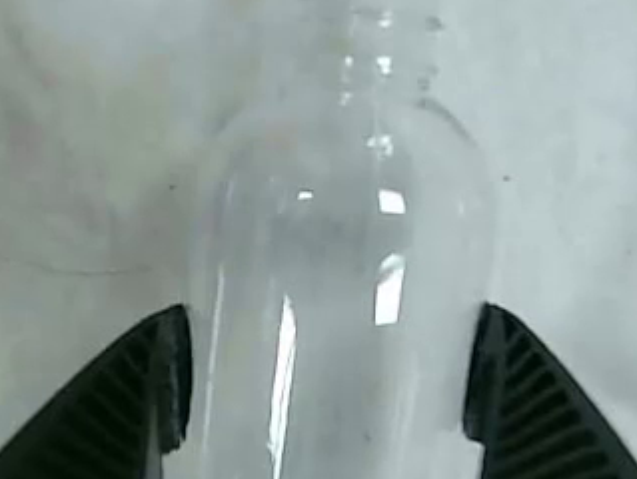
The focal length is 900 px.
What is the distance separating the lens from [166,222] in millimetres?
140

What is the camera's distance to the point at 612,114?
137 millimetres

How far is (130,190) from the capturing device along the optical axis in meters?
0.13

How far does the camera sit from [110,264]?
0.447 feet

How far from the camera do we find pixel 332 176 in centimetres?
13.9

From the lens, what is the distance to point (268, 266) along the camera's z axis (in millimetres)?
143

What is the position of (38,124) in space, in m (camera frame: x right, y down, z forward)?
(-0.041, -0.017, 0.135)

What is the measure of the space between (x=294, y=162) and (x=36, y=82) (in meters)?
0.04

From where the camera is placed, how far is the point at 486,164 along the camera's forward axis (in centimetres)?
13.9

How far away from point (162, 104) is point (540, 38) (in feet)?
0.19

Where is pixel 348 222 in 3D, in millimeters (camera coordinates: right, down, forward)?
(5, -3, 141)

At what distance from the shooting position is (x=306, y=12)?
0.13 meters

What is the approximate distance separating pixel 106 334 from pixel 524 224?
0.07 m

